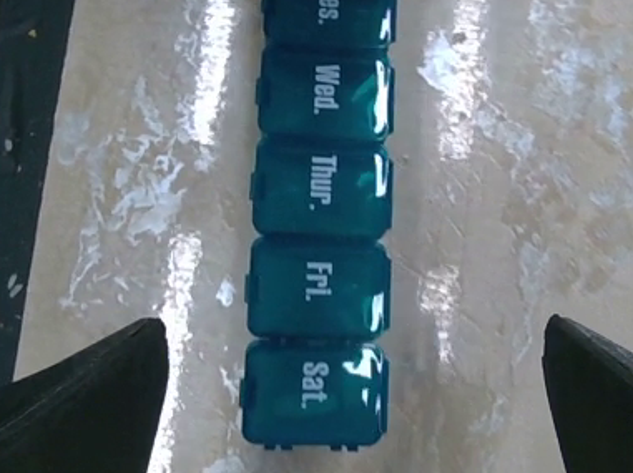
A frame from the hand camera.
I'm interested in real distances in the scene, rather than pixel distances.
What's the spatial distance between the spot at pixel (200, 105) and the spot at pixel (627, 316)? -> As the crow flies, the spot at pixel (200, 105) to the spot at pixel (627, 316) is 0.177 m.
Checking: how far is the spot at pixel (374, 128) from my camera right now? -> Measured from the camera, the spot at pixel (374, 128) is 0.191 m away.
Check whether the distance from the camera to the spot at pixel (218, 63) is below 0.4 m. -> Yes
